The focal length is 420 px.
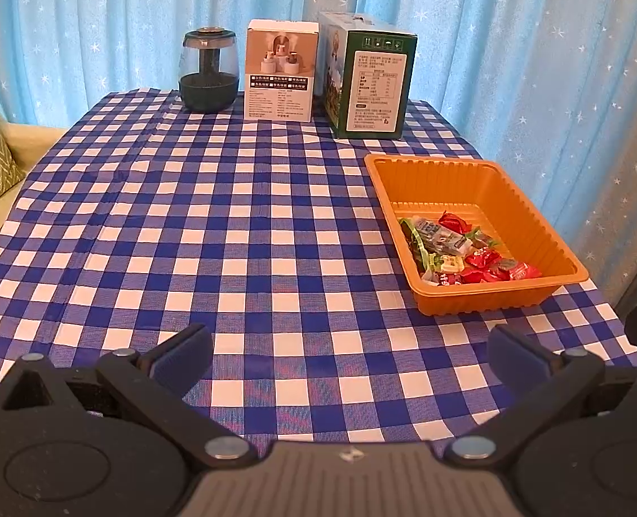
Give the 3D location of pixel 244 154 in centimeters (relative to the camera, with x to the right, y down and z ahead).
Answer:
(-12.3, -17.0, 67.7)

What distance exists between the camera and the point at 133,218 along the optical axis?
0.529 m

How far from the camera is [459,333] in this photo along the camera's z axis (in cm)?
42.5

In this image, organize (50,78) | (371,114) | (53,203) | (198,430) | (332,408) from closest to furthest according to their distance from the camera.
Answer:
(198,430), (332,408), (53,203), (371,114), (50,78)

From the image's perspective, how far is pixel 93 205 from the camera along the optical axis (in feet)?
1.770

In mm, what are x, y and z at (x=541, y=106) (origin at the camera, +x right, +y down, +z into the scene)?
(591, -401, 957)

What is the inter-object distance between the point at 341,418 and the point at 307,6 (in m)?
0.880

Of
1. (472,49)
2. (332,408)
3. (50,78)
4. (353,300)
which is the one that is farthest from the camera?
(50,78)

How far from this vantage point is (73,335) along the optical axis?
0.375 m

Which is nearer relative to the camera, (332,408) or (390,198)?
(332,408)

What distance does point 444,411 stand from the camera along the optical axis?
1.152 feet

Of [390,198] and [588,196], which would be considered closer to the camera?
[390,198]

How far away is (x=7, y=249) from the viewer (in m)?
0.451

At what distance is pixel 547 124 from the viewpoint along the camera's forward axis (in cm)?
97.5

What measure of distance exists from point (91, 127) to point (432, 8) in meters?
0.805

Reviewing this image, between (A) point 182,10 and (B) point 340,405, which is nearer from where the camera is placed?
(B) point 340,405

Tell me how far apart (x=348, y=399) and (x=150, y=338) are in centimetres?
19.8

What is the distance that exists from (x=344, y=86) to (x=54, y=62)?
1.087m

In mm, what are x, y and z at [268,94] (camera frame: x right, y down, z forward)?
(-102, -316, 771)

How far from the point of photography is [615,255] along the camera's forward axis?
3.924ft

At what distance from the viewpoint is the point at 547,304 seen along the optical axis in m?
0.461

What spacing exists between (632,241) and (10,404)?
5.004ft

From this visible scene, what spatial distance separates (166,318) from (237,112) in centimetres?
54.6
